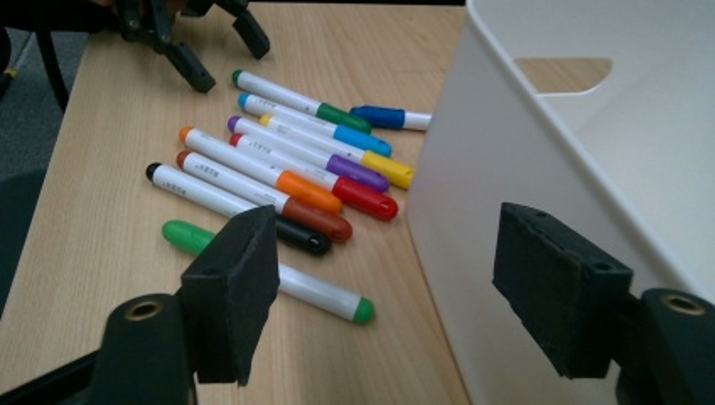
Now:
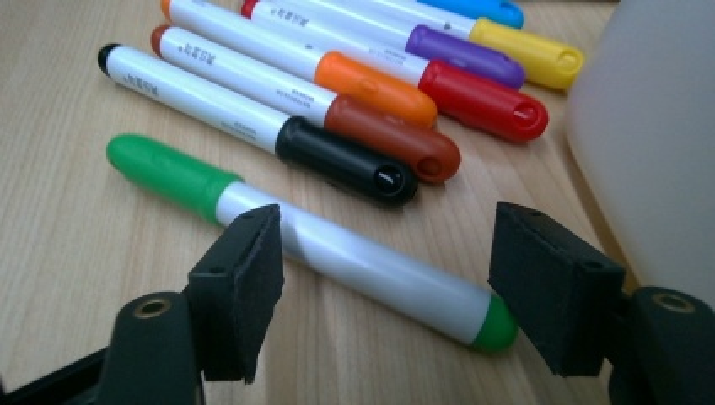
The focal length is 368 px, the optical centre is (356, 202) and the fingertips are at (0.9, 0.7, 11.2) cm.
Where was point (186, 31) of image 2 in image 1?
[199, 155]
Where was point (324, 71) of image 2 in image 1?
[281, 182]
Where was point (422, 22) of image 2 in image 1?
[335, 152]
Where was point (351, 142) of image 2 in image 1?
[296, 223]
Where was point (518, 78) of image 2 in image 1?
[385, 186]
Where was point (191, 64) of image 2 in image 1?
[204, 176]
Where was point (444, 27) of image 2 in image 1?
[347, 155]
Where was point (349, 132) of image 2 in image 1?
[295, 217]
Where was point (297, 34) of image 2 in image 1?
[265, 158]
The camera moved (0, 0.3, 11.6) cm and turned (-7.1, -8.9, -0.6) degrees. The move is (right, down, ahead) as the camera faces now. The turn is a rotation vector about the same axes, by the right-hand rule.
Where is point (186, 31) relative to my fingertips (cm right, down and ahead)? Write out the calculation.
In image 1: (199, 155)
Lens distortion: small
Without the rotation = (199, 155) rotated by (7.1, 8.9, 0.6) degrees = (261, 110)
Shift in y = 110 − 31 = 79 px
Pixels from centre = 110 − 202 = -92 px
Depth = (focal length × move down − pixels from centre × move ahead) / shift = (368 × 0.3 − (-92) × 11.6) / 79 = (110.4 − (-1067.2)) / 79 = 1177.6 / 79 = 14.9 cm
Right of the camera = (x − centre x) × depth / focal length = (186 − 356) × 14.9 / 368 = -6.9 cm
Down from the camera = (y − centre y) × depth / focal length = (31 − 202) × 14.9 / 368 = -6.9 cm
Offset = (right, down, depth) − fingertips = (-6.9, -6.9, 14.9) − (0.9, 0.7, 11.2) = (-7.8, -7.6, 3.7) cm
Between the fingers? no
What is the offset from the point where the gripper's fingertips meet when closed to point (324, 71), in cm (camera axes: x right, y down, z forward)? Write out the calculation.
In image 1: (281, 182)
Lens distortion: small
Without the rotation = (281, 182) rotated by (7.1, 8.9, 0.6) degrees = (339, 136)
Shift in y = 136 − 71 = 65 px
Pixels from centre = 136 − 202 = -66 px
Depth = (focal length × move down − pixels from centre × move ahead) / shift = (368 × 0.3 − (-66) × 11.6) / 65 = (110.4 − (-765.6)) / 65 = 876 / 65 = 13.5 cm
Right of the camera = (x − centre x) × depth / focal length = (324 − 356) × 13.5 / 368 = -1.2 cm
Down from the camera = (y − centre y) × depth / focal length = (71 − 202) × 13.5 / 368 = -4.8 cm
Offset = (right, down, depth) − fingertips = (-1.2, -4.8, 13.5) − (0.9, 0.7, 11.2) = (-2.1, -5.5, 2.3) cm
Between the fingers? no
